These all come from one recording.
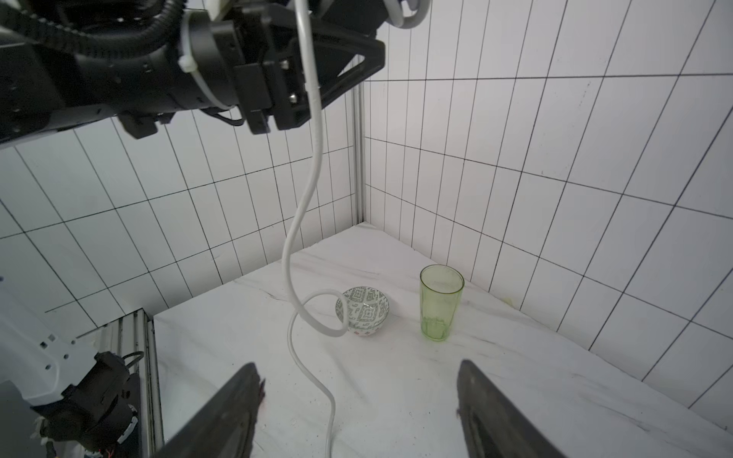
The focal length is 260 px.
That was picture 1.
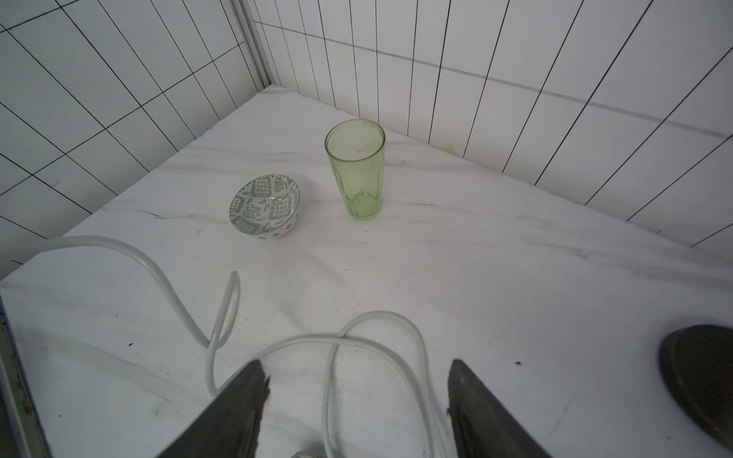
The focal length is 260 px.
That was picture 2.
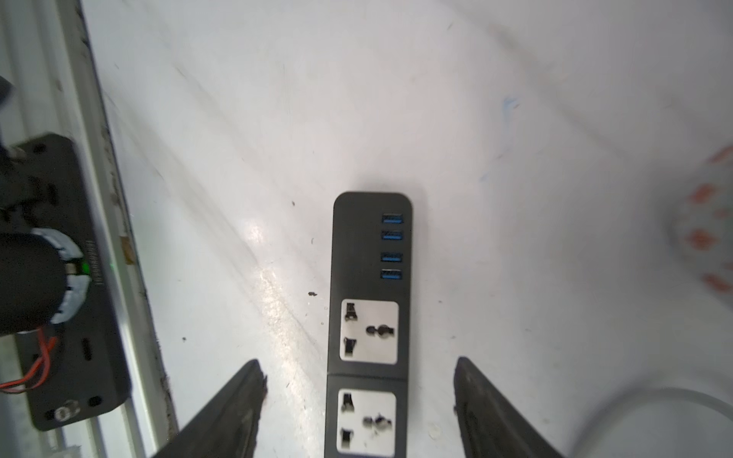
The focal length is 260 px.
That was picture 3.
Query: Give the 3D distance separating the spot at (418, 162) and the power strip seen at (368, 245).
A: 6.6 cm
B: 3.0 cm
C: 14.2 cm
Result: A
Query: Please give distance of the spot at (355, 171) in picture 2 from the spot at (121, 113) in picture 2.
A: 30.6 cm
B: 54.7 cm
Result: B
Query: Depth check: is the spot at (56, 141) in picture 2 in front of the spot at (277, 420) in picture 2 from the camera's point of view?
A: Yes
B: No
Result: B
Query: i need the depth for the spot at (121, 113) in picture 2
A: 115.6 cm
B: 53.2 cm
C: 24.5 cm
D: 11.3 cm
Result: B
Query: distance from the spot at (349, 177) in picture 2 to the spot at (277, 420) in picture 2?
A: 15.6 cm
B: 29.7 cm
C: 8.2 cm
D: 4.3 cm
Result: B
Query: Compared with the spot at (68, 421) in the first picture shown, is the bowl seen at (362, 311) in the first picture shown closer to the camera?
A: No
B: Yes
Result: A
